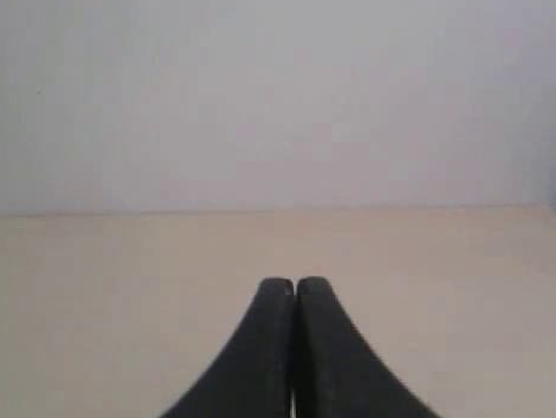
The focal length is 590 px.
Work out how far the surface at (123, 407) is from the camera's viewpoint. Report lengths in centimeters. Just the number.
49.0
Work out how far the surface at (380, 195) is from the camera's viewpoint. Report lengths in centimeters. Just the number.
72.7
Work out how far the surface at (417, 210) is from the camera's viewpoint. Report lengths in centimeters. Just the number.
73.9
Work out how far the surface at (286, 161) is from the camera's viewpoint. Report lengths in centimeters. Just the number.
69.7
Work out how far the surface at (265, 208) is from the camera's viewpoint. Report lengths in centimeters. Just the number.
73.5
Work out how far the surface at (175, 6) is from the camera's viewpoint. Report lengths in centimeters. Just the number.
59.1
